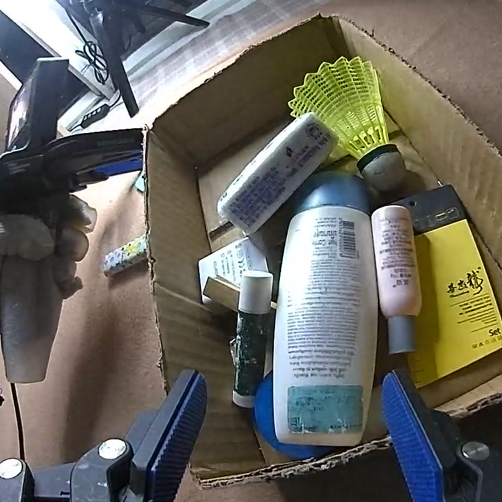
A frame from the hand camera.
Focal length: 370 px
The yellow shuttlecock would fall on which page of a book spread, right or left, if the image is printed as-is?
Options: left | right
=> right
Suppose the picture is drawn on a screen starting at its bottom row. Which shows up first, the yellow shuttlecock or the white bottle at x=325, y=326?
Options: the white bottle | the yellow shuttlecock
=> the white bottle
